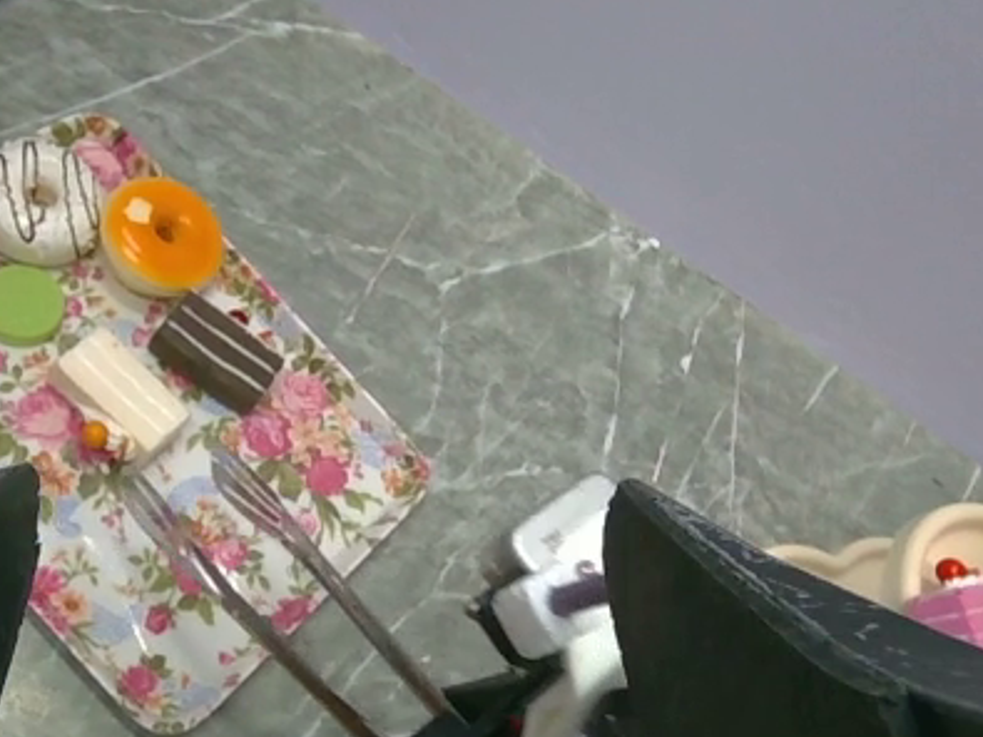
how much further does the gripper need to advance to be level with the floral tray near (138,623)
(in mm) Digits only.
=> 125
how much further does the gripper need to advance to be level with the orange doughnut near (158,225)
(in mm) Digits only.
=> 318
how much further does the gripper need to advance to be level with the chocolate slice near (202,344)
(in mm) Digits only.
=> 259
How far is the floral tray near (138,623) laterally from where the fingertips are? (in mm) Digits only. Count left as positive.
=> 101
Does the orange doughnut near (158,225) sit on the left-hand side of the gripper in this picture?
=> yes
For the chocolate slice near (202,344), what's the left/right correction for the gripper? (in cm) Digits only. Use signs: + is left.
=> 7.9
